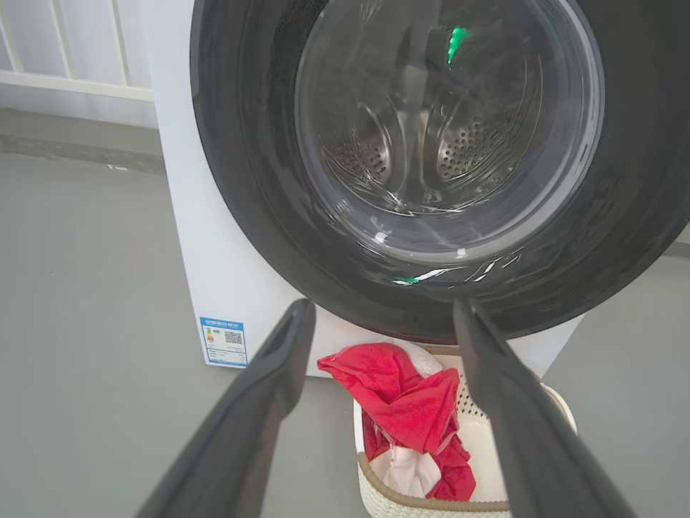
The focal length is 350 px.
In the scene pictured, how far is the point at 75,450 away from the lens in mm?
509

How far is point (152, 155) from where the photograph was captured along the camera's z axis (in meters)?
1.069

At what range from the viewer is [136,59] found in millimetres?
1032

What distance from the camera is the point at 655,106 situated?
0.269m

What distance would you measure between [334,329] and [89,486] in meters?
0.373

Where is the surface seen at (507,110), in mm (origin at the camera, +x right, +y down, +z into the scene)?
(179, -163, 360)

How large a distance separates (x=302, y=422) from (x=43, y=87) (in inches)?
49.38

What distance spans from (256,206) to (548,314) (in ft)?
1.152

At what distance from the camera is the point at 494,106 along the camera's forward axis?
1.192ft

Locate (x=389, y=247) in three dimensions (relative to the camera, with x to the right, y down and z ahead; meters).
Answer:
(0.057, -0.015, 0.438)

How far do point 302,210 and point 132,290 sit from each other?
55.0 centimetres

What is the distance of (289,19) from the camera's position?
0.317 metres

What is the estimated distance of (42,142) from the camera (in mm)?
1074

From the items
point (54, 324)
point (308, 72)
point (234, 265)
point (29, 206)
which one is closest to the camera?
point (308, 72)

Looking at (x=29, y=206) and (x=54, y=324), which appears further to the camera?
(x=29, y=206)

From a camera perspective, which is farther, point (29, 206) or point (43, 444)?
point (29, 206)

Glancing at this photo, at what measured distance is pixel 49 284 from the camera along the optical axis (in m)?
0.753
